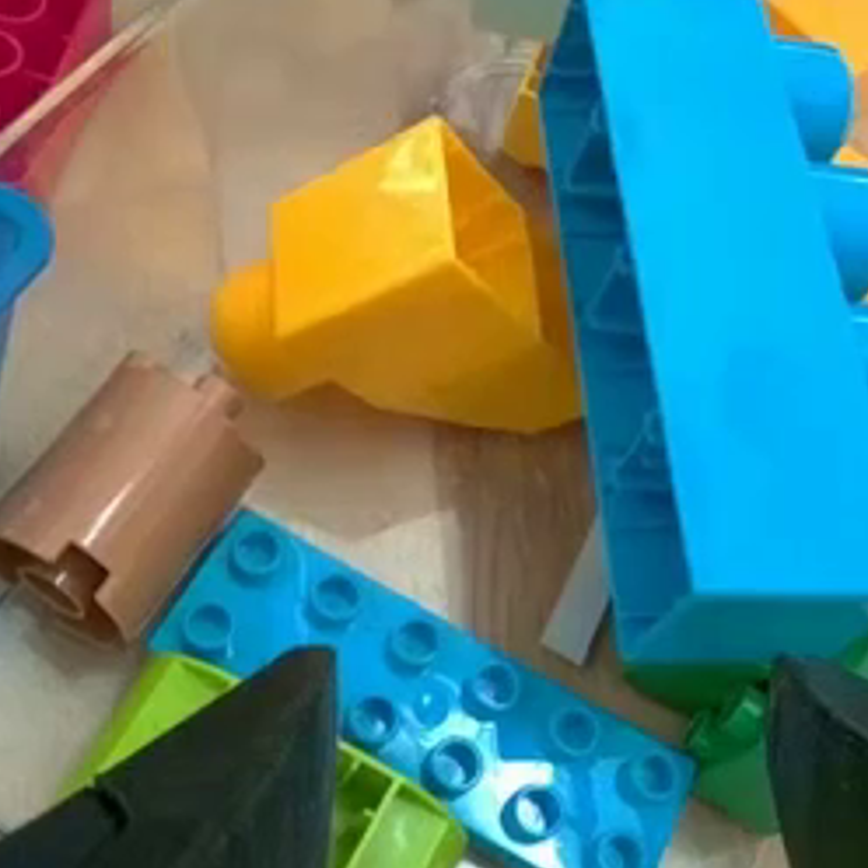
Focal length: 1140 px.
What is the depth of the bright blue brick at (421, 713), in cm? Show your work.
Real size: about 9.6 cm
Edges: (191, 583), (663, 850)
Apparent size = sqrt((663 - 191)^2 + (850 - 583)^2) = 542 px
Distance from the camera = focal length * real size / apparent size = 1140 * 9.6 / 542 = 20.2 cm
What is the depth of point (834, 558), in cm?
17.0
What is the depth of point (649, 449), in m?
0.183
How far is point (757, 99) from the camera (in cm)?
21.1
